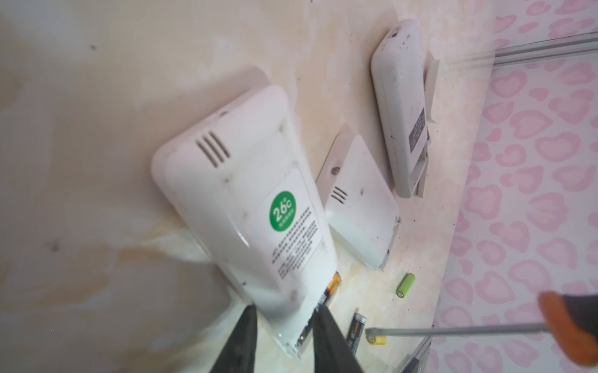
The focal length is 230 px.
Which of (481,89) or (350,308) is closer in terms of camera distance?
(350,308)

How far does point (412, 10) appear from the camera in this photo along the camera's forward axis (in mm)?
195

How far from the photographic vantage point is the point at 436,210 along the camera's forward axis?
16.04 inches

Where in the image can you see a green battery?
(405, 285)

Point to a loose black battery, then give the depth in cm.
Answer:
(356,331), 20.8 cm

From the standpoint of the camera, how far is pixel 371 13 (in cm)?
14.8

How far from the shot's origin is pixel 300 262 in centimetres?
10.0

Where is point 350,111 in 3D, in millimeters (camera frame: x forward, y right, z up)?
(147, 32, 44)

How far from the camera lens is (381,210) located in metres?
0.16

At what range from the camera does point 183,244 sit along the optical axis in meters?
0.08

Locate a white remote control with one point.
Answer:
(247, 196)

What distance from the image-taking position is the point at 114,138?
5.9cm

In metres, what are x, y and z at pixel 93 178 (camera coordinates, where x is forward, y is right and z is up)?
(0.057, -0.055, 0.002)

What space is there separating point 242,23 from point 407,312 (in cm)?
42.1

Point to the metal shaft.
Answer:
(461, 329)

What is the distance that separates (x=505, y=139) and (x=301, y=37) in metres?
0.78

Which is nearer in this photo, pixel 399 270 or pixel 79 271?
pixel 79 271

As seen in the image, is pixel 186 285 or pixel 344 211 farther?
pixel 344 211

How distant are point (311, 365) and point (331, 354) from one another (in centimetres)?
12.0

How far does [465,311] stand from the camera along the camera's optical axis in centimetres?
63.4

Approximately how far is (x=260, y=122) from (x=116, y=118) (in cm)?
4.0
